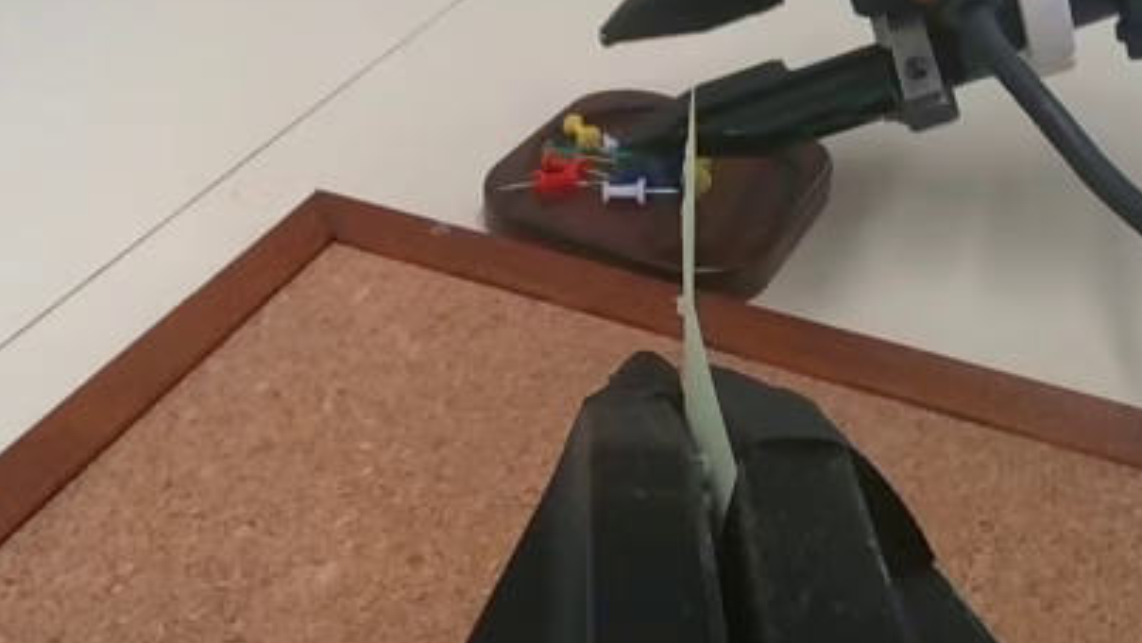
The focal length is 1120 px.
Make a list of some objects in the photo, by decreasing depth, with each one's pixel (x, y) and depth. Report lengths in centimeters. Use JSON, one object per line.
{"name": "colored push pin", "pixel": [556, 182], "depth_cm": 32.9}
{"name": "dark brown tray", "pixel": [755, 213], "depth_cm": 31.6}

